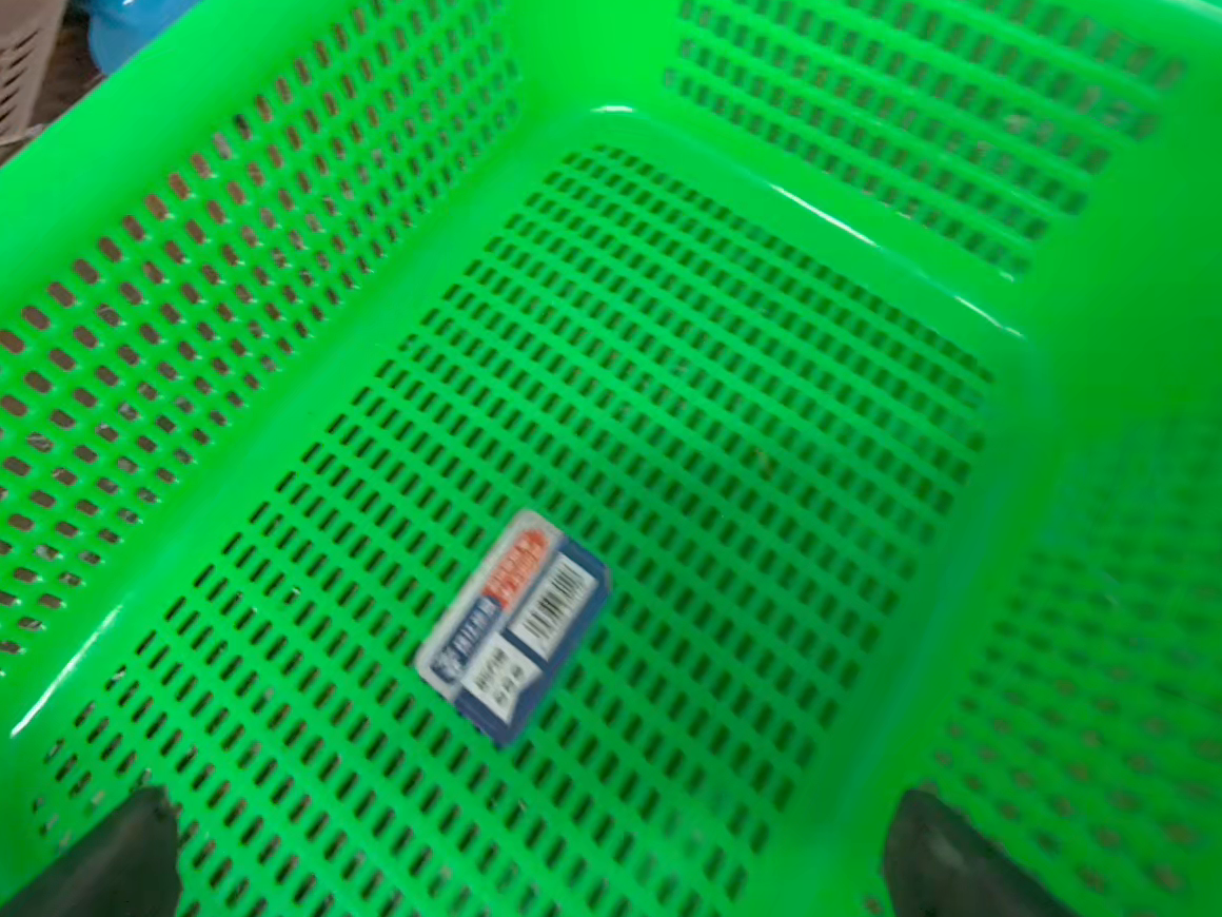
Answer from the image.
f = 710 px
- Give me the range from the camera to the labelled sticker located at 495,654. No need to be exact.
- 20 cm
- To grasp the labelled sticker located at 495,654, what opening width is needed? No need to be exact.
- 4 cm
